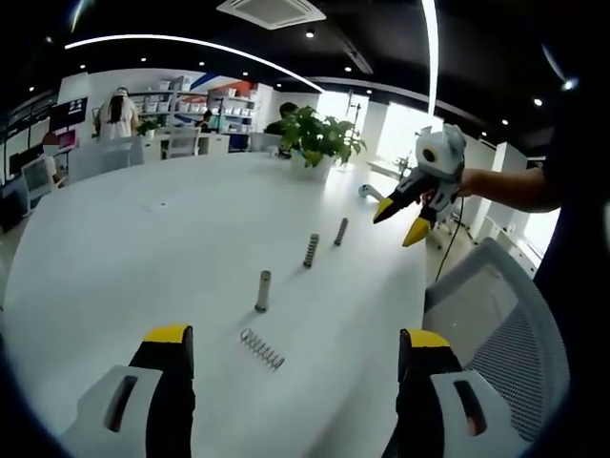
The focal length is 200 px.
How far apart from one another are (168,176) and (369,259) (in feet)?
2.387

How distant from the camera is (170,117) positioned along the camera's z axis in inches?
136.24

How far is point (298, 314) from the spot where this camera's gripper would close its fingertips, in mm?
131

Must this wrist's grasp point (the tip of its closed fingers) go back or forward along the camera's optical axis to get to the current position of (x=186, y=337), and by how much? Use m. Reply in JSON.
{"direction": "back", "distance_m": 0.033}

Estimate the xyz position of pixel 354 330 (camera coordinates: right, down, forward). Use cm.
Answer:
(6.8, 11.8, 23.2)

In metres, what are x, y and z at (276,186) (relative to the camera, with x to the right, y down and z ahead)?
(-0.083, -0.178, 0.686)

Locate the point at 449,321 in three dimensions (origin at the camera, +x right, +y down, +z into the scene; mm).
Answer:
(241, 135, 241)

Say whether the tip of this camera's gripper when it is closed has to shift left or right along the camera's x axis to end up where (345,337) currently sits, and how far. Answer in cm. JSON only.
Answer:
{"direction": "right", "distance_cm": 5.1}

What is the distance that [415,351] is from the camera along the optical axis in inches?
2.99

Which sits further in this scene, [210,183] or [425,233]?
[210,183]

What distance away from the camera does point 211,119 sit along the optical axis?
317.8 centimetres

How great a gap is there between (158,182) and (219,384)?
0.652 meters

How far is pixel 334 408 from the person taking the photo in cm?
13.9

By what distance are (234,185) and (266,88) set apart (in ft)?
22.104

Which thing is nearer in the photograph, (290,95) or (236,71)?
(236,71)

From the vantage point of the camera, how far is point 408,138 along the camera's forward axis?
13.340 ft

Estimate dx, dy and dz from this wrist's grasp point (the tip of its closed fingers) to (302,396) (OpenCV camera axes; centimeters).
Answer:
(-0.2, 9.2, 3.3)

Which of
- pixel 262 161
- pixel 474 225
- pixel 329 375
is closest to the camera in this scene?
pixel 329 375

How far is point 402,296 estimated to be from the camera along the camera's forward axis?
1.004 ft

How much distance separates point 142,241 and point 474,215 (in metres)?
5.757

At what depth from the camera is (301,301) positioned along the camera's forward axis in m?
0.262

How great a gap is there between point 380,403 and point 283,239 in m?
0.321

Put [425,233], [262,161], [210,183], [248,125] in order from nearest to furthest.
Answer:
[425,233], [210,183], [262,161], [248,125]

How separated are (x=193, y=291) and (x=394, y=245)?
17.62 inches

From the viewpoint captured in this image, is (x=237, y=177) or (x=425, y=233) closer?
(x=425, y=233)

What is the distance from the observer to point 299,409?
13.5cm

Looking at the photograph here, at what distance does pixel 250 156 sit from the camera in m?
1.167
